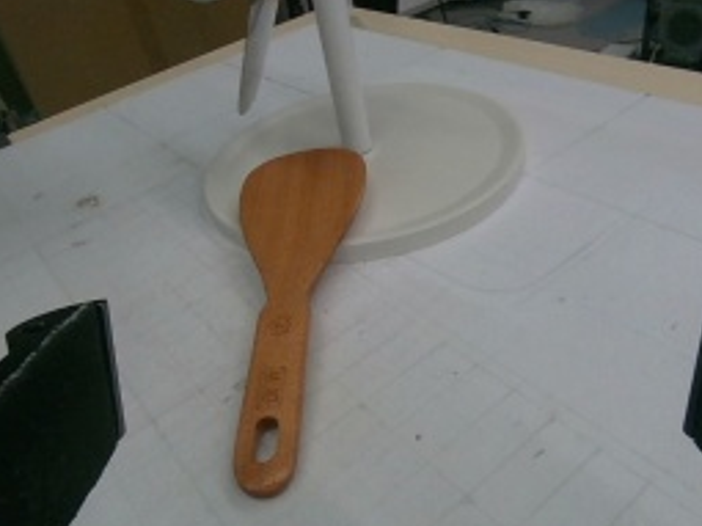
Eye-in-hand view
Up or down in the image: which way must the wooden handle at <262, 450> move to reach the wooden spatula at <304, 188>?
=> Up
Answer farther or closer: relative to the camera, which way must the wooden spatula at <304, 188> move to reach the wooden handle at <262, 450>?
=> Closer
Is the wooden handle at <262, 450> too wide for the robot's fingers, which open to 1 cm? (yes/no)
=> Yes
